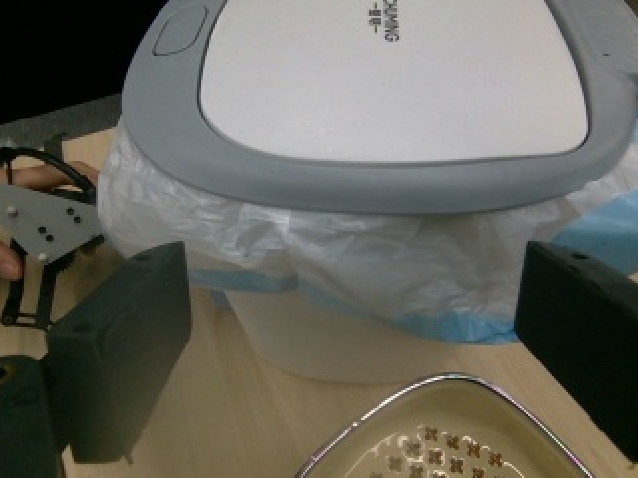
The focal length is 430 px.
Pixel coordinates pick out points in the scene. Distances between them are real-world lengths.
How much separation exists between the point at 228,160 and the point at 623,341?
120 millimetres

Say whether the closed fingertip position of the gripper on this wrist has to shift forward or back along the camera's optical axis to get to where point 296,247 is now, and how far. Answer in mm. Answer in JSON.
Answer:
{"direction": "forward", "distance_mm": 36}

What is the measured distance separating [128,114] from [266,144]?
6.2cm

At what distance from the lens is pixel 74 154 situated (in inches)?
20.08

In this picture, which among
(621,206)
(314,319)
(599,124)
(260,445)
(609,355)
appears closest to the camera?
(609,355)

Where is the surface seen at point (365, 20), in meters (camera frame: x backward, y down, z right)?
(-0.187, -0.094, 0.020)

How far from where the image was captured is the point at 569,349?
0.08 metres

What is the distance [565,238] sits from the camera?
5.52 inches

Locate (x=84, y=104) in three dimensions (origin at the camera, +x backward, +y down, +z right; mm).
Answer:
(-1561, -490, -852)

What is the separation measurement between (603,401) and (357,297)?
0.321 feet

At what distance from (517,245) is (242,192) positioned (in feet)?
0.31

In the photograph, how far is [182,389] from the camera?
35.0 cm

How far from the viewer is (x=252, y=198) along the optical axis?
0.15 meters

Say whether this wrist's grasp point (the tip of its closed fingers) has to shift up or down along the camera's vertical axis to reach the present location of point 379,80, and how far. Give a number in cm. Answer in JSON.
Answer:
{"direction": "up", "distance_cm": 6.7}

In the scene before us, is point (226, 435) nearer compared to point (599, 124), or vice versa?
point (599, 124)

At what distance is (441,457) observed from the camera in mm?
226

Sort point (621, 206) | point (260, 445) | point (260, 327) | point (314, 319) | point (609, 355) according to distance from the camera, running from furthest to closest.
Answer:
point (260, 445)
point (260, 327)
point (314, 319)
point (621, 206)
point (609, 355)

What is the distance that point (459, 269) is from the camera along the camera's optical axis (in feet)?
0.53

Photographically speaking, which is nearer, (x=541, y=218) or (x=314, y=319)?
(x=541, y=218)

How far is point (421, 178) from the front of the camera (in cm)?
14.0

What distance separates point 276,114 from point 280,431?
25.8 centimetres

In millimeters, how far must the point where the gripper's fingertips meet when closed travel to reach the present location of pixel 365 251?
40

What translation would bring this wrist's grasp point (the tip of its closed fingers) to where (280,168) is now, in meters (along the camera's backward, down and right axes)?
(-0.033, -0.030, -0.021)

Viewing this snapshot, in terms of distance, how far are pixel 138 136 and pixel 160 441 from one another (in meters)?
0.26

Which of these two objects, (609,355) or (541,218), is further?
(541,218)

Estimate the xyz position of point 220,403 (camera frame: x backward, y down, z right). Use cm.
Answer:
(-34.2, 13.0, -7.8)

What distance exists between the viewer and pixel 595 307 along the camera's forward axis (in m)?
0.07
